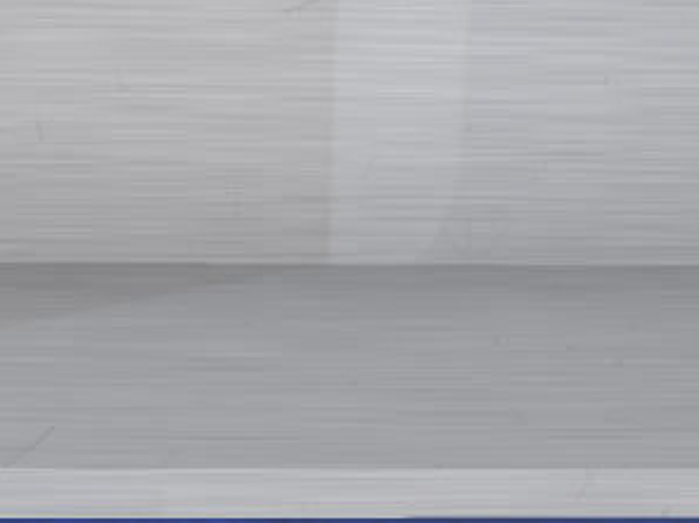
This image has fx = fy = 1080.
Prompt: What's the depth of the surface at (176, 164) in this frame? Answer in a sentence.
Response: The camera sees the surface at (176, 164) at a depth of 0.205 metres.

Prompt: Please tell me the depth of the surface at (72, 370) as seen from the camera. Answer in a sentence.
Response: Along the camera's viewing axis, the surface at (72, 370) is 0.164 metres out.

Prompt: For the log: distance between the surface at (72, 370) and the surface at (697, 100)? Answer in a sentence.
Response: The actual distance between the surface at (72, 370) and the surface at (697, 100) is close to 0.127 metres.

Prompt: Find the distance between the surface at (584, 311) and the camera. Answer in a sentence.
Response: The depth at the surface at (584, 311) is 0.196 metres.

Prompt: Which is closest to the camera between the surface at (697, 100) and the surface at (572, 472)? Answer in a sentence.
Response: In the comparison between the surface at (697, 100) and the surface at (572, 472), the closer to the camera is the surface at (572, 472).

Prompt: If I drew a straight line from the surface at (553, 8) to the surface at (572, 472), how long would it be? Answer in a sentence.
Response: The distance from the surface at (553, 8) to the surface at (572, 472) is 0.095 metres.

